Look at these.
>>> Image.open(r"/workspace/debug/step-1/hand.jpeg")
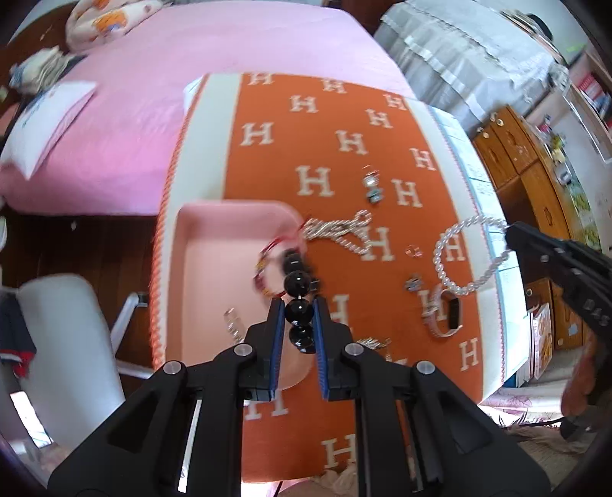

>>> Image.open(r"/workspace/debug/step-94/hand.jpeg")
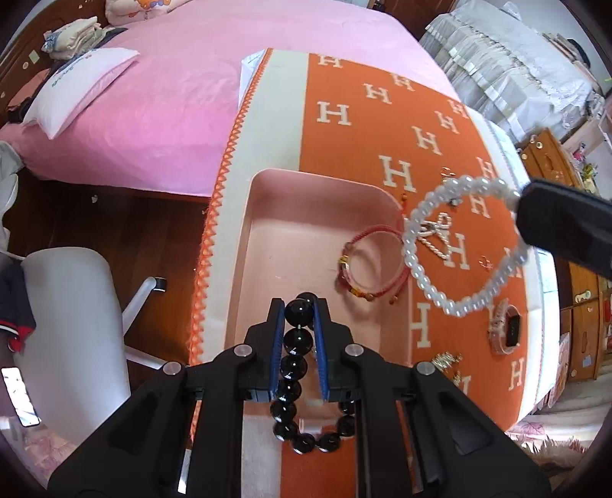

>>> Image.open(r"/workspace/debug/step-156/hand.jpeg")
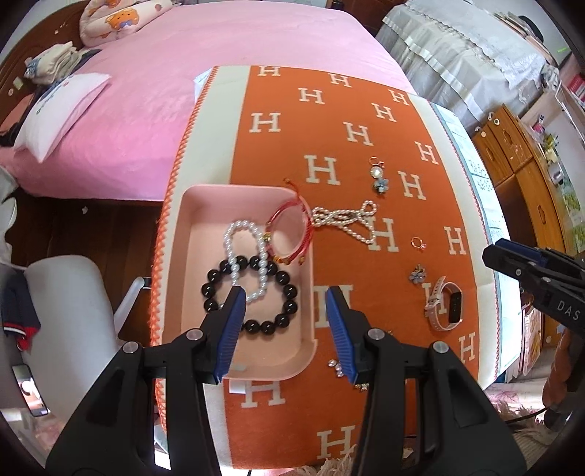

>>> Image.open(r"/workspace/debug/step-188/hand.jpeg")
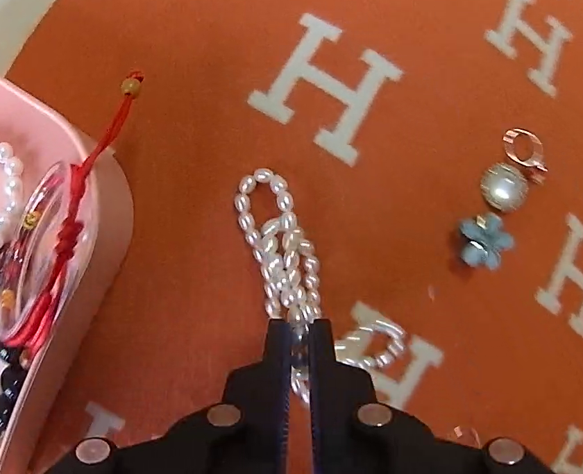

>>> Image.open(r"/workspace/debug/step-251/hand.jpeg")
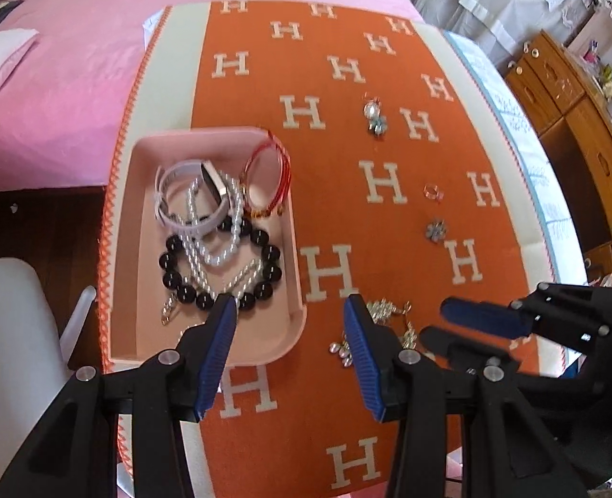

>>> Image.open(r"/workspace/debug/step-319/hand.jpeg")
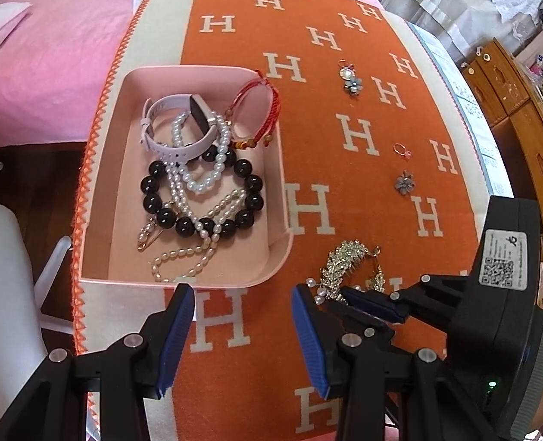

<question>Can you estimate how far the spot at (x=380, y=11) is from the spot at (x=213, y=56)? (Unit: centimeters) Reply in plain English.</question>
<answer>Roughly 44.4 cm in a straight line.</answer>
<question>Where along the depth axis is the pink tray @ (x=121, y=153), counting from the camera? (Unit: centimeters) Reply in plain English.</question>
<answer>Somewhere near 19.5 cm.</answer>
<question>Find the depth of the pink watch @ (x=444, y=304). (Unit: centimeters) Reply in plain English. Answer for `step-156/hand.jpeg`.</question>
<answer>I'd say 24.9 cm.</answer>
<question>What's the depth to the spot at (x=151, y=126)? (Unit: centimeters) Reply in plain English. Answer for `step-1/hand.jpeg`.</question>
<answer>I'd say 46.7 cm.</answer>
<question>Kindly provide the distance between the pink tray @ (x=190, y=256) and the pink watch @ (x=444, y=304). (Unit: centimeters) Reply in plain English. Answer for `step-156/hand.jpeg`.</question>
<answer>Just about 33.8 cm.</answer>
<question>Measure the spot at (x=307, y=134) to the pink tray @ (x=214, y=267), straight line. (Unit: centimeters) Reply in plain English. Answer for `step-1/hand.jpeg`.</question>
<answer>24.6 cm or so.</answer>
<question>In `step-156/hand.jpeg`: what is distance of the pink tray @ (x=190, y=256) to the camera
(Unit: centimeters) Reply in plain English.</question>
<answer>23.0 cm or so.</answer>
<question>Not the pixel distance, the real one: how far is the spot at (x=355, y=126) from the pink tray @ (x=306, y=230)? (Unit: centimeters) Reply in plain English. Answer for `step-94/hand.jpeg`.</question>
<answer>Best guess: 17.1 cm.</answer>
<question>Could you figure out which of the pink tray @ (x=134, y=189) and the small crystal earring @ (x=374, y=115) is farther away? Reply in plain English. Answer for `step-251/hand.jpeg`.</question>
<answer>The small crystal earring.</answer>
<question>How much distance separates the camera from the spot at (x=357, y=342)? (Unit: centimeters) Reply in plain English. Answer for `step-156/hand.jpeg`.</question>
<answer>That's 7.4 cm.</answer>
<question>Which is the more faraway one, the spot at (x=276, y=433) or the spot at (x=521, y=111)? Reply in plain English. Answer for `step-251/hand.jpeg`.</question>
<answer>The spot at (x=521, y=111), by depth.</answer>
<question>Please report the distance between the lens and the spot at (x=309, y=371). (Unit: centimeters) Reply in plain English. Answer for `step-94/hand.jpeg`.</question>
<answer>Approximately 17.0 cm.</answer>
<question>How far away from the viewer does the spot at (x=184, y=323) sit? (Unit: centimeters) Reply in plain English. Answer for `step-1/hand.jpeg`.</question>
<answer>21.8 cm or so.</answer>
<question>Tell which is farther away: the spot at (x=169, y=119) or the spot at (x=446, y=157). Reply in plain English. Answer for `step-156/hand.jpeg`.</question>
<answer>The spot at (x=169, y=119) is more distant.</answer>
